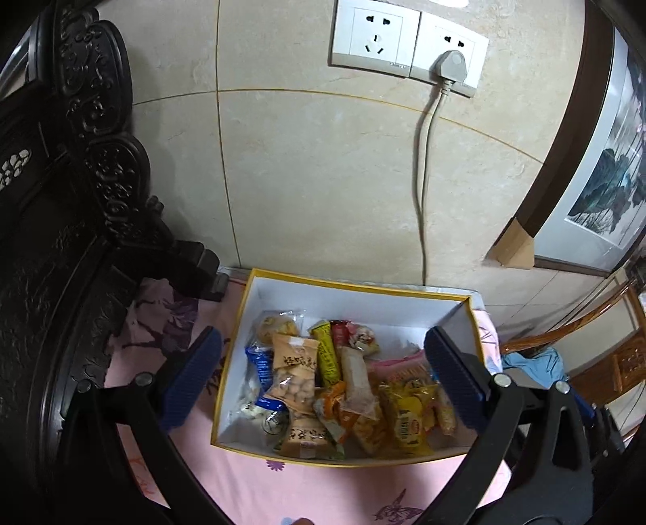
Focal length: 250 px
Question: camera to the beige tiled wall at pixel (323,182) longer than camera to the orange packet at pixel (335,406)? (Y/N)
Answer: Y.

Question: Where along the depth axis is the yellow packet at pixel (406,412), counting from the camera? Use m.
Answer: 0.243 m.

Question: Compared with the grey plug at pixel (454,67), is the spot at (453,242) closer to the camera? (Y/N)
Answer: N.

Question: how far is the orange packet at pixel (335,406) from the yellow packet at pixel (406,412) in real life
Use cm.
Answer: 8.9 cm.

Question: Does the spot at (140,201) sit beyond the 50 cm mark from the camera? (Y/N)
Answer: N.

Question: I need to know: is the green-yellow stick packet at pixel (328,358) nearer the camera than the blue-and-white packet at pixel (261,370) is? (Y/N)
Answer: N.

